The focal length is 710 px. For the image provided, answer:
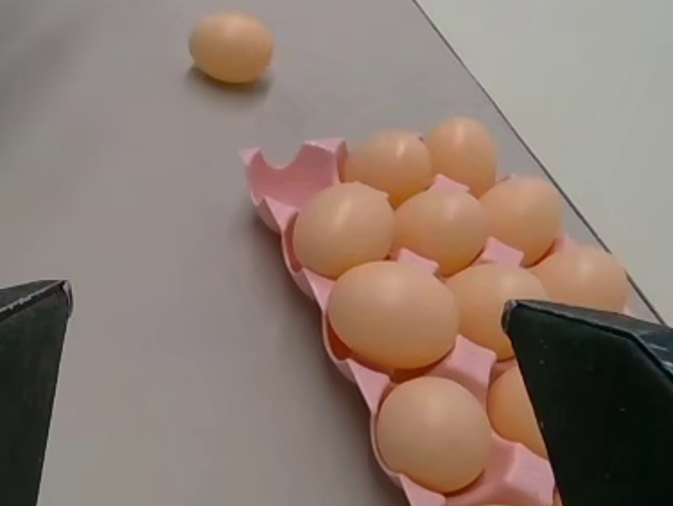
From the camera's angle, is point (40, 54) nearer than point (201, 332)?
No

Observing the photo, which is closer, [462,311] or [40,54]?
[462,311]

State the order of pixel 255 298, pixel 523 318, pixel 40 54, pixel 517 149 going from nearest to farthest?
pixel 523 318 < pixel 255 298 < pixel 40 54 < pixel 517 149

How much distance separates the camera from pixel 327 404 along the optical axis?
28.0 centimetres

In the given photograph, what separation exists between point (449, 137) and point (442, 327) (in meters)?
0.129

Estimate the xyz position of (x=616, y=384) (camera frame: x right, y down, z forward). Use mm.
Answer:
(30, 14, 80)

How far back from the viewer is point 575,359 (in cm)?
8.9

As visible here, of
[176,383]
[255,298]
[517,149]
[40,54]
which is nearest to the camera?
[176,383]

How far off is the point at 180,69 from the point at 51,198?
133 millimetres

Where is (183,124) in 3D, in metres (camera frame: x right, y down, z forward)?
(-0.081, -0.068, 0.371)

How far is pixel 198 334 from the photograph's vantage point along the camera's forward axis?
0.282 meters

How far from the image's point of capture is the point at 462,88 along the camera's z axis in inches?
18.62

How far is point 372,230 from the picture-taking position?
28.9 cm

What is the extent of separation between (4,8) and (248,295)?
0.822ft

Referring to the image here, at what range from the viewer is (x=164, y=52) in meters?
0.413

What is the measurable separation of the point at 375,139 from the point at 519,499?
0.175 metres

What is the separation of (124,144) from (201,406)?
15.3 cm

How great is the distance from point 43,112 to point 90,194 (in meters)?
0.066

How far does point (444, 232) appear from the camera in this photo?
30.5 cm

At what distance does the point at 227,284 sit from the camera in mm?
305

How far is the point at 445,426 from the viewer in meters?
0.236

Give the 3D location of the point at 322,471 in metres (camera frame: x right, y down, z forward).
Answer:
(-0.006, 0.079, 0.258)

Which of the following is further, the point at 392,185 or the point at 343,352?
the point at 392,185
